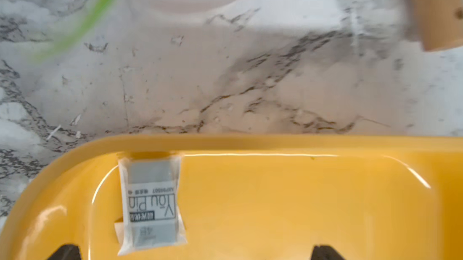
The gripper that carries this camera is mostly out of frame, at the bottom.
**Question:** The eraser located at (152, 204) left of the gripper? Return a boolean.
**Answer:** true

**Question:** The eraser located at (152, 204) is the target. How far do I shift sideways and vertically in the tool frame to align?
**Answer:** left by 0.023 metres, down by 0.035 metres

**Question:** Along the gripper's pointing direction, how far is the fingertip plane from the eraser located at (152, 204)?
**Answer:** 0.055 metres

